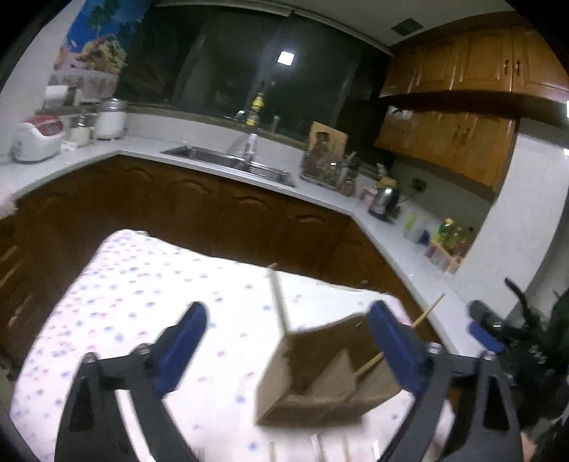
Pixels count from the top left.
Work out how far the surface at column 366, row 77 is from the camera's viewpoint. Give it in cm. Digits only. 139.4
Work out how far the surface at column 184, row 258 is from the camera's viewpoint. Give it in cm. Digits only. 40.8
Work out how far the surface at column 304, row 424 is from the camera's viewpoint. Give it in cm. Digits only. 20.0
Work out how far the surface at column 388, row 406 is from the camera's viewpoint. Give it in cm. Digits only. 25.5
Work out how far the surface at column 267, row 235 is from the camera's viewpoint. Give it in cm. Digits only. 120.6
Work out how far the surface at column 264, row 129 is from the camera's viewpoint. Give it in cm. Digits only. 151.7
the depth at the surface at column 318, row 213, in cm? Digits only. 117.9
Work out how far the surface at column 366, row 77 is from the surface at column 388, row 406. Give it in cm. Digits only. 210.8
